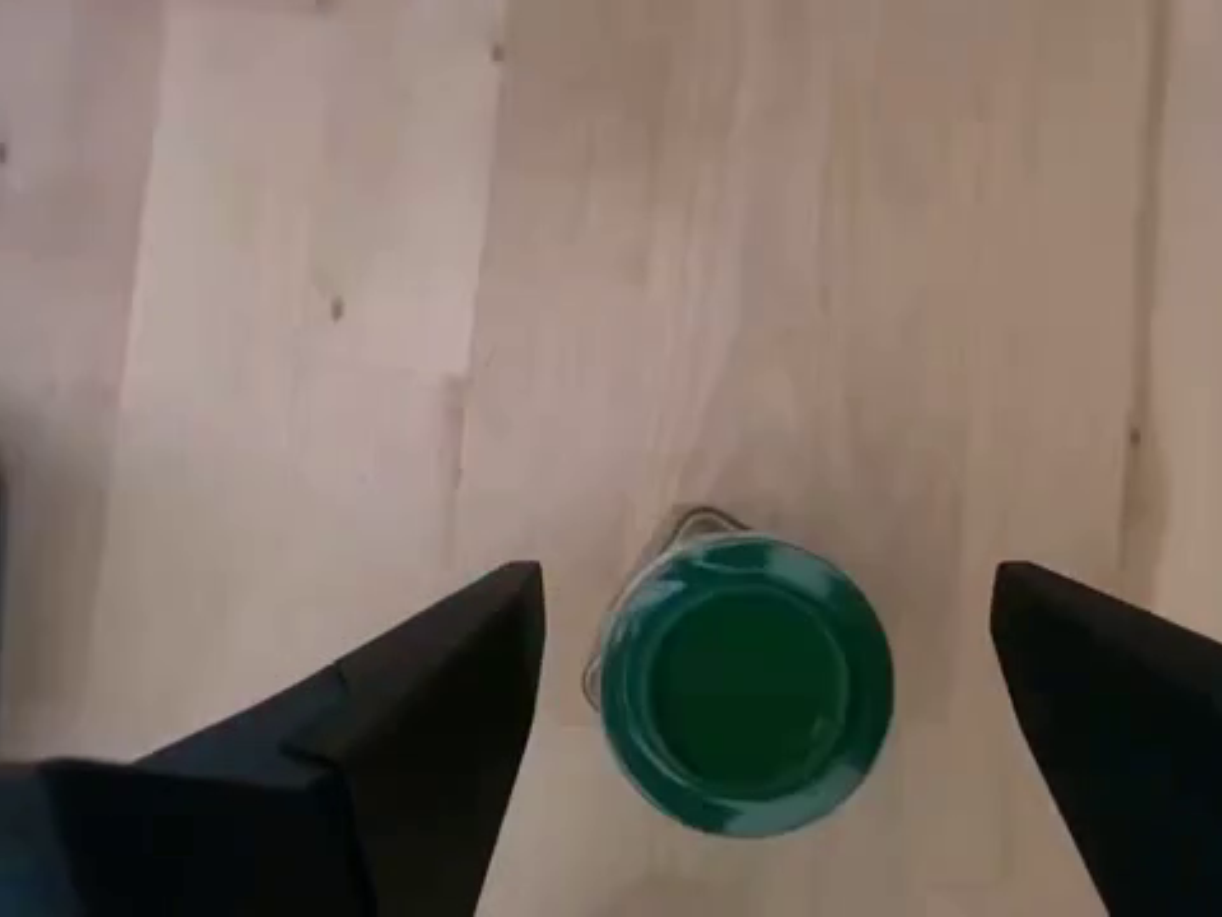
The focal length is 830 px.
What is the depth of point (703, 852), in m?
0.22
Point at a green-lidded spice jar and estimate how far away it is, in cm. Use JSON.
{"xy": [744, 686], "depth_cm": 12.0}
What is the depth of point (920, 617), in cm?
22.9
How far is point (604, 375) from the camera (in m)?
0.23
